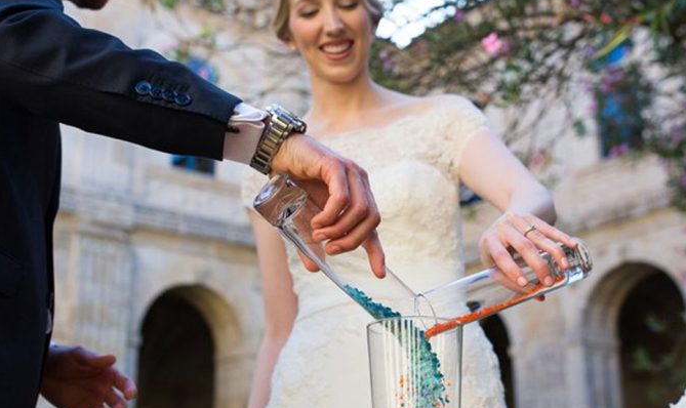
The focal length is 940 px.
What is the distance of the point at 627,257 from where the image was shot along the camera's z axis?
1437 centimetres

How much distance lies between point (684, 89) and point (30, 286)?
21.3 ft

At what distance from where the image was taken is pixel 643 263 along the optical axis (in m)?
14.6

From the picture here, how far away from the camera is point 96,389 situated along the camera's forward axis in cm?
200

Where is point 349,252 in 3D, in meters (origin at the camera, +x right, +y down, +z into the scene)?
(0.01, 0.06, 1.25)

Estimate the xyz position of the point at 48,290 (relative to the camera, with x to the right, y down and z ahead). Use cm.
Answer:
(-52, 15, 168)

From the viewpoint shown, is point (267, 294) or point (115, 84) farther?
point (267, 294)

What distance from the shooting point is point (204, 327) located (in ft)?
64.6

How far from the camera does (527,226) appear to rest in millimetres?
1290

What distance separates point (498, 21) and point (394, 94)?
3.13m

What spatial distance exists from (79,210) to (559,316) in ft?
24.9

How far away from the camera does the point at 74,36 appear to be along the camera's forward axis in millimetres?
1217

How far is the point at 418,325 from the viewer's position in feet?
3.45

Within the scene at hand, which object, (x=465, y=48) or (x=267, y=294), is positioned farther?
(x=465, y=48)

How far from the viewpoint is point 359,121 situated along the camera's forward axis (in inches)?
93.2

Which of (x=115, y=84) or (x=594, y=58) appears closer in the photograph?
(x=115, y=84)

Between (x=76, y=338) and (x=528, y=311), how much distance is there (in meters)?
7.10

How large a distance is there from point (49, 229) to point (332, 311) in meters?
0.64

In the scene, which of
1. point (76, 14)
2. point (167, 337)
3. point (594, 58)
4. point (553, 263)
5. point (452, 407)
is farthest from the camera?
point (167, 337)

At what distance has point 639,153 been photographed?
8.24 meters

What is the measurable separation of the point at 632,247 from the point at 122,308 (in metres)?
7.73

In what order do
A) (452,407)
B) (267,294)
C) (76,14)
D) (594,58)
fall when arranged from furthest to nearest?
(76,14) → (594,58) → (267,294) → (452,407)

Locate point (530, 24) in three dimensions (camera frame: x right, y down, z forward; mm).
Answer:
(1187, -1138, 5893)
